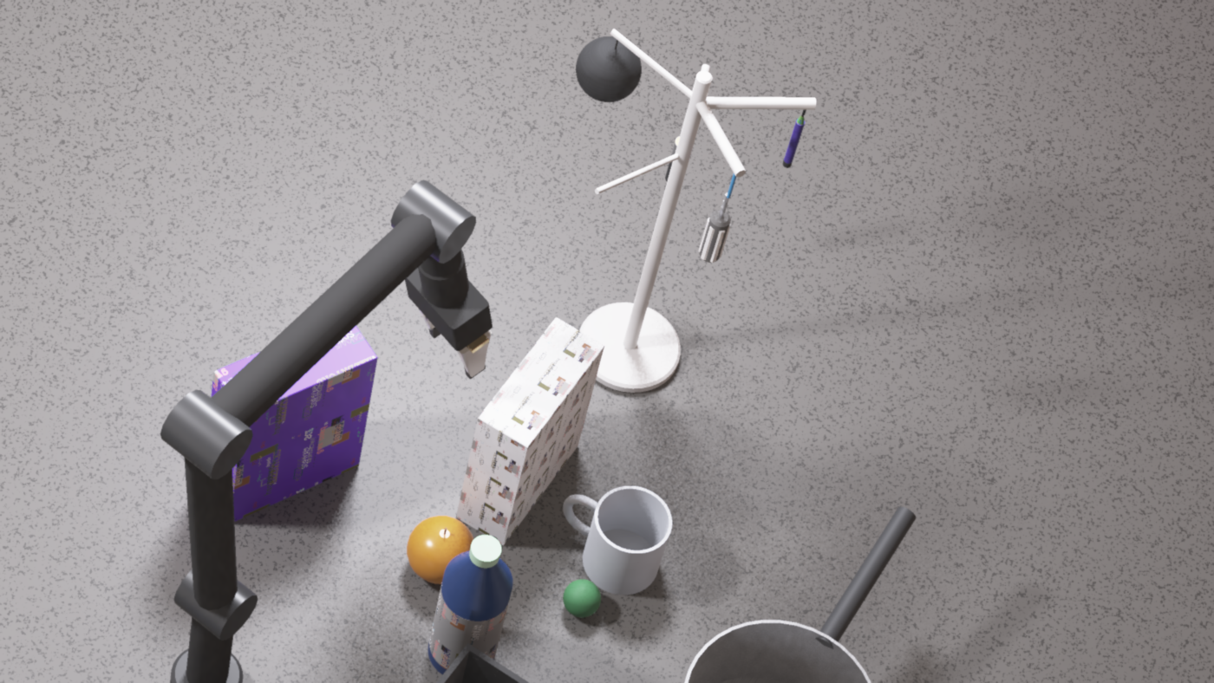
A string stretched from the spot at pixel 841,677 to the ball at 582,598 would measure 28 cm.
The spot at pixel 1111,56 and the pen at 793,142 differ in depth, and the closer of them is the pen at 793,142.
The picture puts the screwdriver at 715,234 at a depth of 349 cm.
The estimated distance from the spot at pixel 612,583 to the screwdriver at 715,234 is 40 cm.
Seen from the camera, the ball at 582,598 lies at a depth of 360 cm.
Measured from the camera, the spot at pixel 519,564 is 366 cm away.
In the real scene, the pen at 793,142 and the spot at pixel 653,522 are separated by 44 cm, point to point.
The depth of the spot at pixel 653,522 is 366 cm.
